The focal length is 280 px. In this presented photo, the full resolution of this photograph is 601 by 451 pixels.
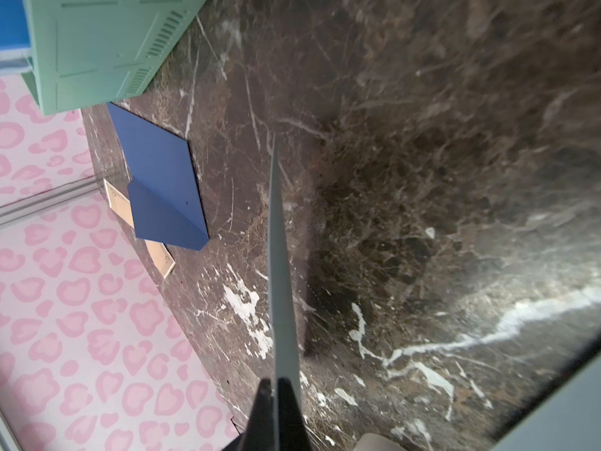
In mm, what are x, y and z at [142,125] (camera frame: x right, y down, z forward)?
(-185, -108, 315)

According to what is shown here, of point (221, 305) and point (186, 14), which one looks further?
point (221, 305)

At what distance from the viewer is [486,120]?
0.104 m

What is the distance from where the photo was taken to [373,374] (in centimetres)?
21.0

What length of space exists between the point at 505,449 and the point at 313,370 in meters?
0.159

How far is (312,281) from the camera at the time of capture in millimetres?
213

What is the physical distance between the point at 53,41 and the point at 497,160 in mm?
213

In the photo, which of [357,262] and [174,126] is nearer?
[357,262]

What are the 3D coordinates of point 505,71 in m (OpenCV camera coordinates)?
(0.063, -0.044, 0.096)

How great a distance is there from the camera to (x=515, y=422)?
147 mm

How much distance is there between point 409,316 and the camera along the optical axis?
0.164m

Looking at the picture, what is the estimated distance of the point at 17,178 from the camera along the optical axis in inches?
22.66

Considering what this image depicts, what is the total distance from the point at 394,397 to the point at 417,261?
4.48 inches

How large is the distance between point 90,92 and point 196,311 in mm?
394

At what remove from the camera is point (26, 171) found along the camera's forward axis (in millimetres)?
577

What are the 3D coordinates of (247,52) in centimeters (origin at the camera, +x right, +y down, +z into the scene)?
(-3.1, -9.2, 16.3)

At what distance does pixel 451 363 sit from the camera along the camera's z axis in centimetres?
15.8

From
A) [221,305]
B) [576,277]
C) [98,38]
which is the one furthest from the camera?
[221,305]

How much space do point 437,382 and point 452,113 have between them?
13.9cm

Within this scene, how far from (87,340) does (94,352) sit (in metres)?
0.033

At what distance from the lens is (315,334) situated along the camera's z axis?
0.797 feet

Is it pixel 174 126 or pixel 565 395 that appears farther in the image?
pixel 174 126

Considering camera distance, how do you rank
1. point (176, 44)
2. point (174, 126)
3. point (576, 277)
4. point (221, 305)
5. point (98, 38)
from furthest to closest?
1. point (221, 305)
2. point (174, 126)
3. point (176, 44)
4. point (98, 38)
5. point (576, 277)
